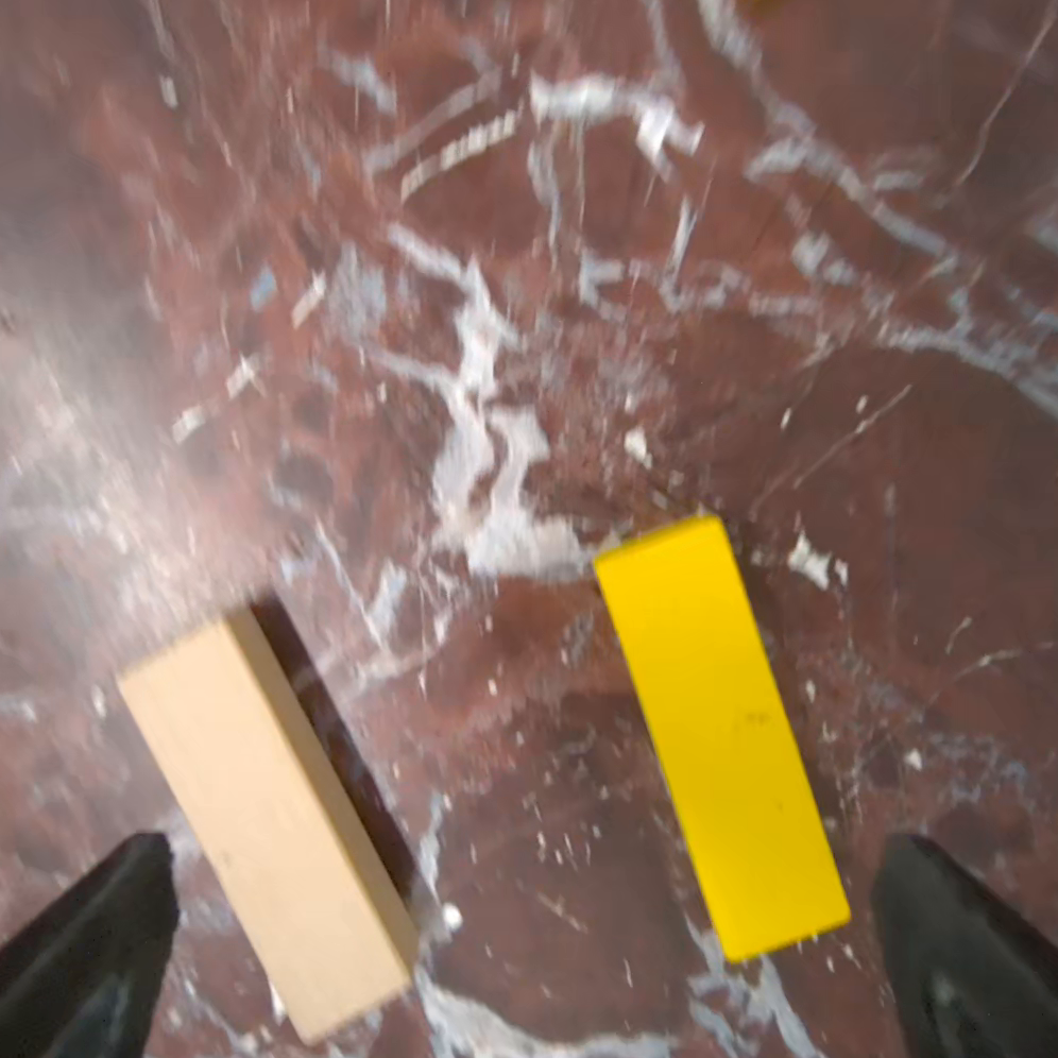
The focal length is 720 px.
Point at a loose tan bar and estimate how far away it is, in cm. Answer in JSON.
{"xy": [270, 824], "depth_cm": 16.5}
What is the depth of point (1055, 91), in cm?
17.3
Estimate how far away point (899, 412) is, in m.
0.175
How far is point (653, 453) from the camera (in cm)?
17.6
